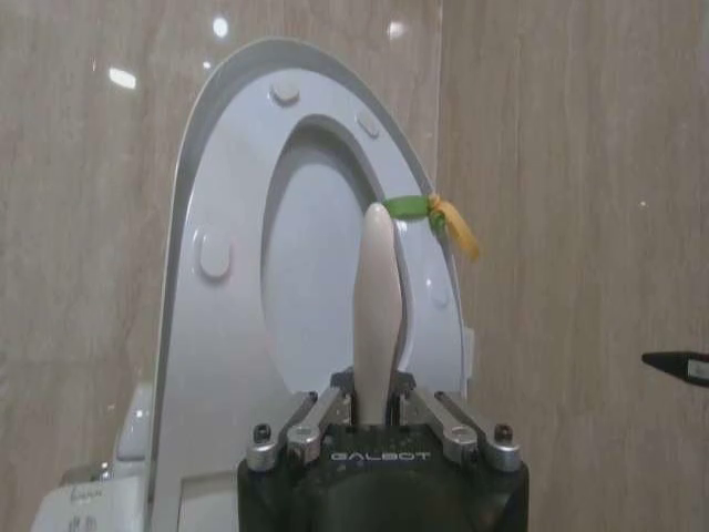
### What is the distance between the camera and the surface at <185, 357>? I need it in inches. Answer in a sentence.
I'd estimate 12.7 inches.

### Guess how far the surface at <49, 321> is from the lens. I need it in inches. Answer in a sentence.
I'd estimate 22.2 inches.

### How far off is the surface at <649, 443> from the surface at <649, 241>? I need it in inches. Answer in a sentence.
My estimate is 9.4 inches.

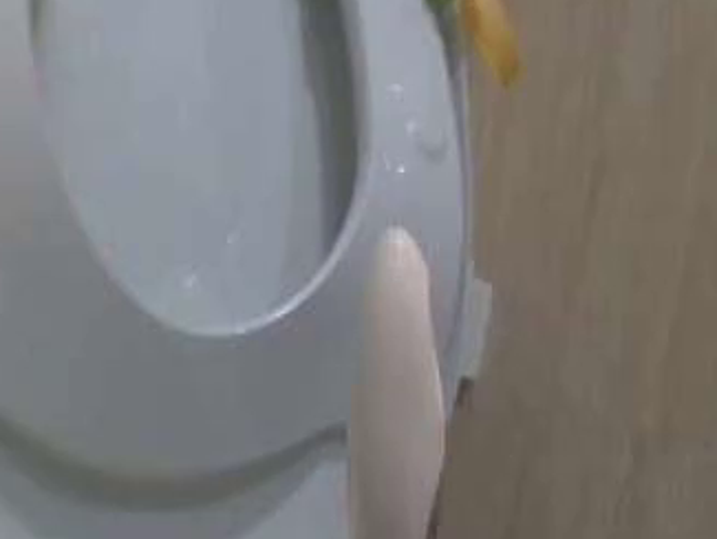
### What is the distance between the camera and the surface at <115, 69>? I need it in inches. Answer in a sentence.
I'd estimate 16.8 inches.

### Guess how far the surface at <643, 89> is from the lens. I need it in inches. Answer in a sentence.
I'd estimate 28.8 inches.

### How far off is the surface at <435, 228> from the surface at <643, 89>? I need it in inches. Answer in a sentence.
My estimate is 14.5 inches.

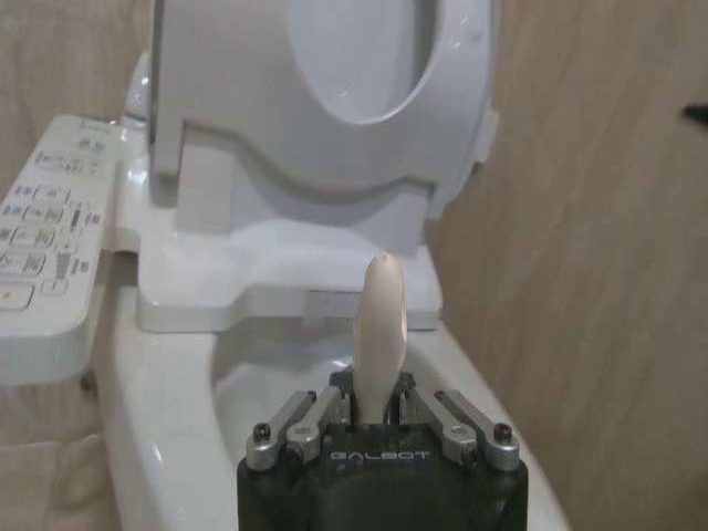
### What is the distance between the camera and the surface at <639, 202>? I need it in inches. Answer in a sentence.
I'd estimate 22.2 inches.

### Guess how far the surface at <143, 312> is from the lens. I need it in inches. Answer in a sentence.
I'd estimate 13.3 inches.

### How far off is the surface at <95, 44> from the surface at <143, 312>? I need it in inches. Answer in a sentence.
My estimate is 16.9 inches.

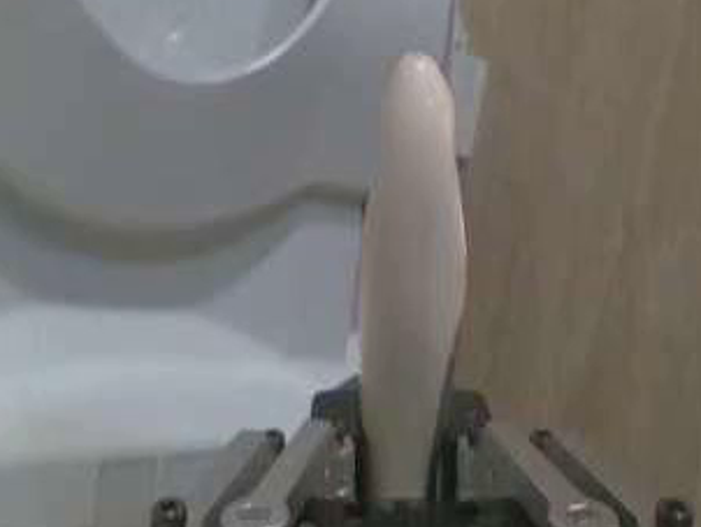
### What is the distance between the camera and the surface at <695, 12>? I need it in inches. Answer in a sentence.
I'd estimate 26.1 inches.

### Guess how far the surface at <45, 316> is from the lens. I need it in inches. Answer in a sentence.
I'd estimate 16.1 inches.

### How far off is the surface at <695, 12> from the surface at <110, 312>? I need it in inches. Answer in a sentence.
My estimate is 21.2 inches.

